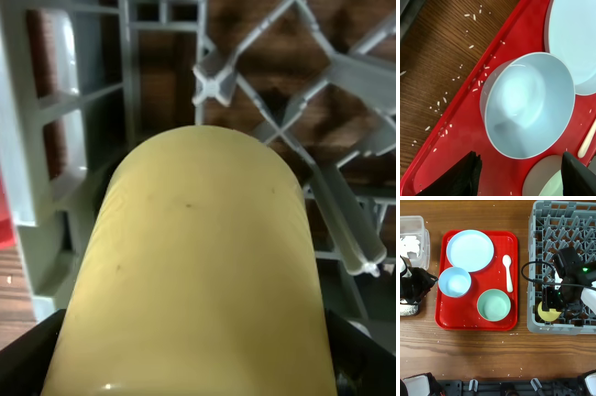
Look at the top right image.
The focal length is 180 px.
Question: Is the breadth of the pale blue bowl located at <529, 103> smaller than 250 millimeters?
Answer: Yep

